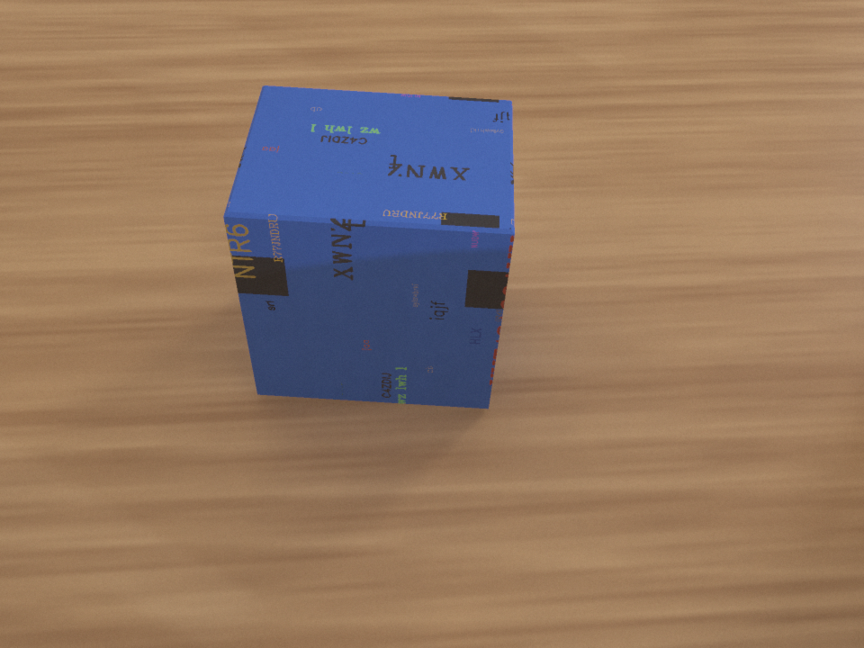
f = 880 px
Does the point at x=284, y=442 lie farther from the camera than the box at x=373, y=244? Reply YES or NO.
YES
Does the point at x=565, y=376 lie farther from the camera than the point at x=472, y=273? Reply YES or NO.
YES
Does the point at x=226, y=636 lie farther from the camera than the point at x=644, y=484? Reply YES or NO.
NO
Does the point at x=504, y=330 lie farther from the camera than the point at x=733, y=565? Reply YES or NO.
YES
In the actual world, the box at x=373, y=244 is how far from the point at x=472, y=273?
24 mm
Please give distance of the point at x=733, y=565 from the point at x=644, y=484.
29 mm
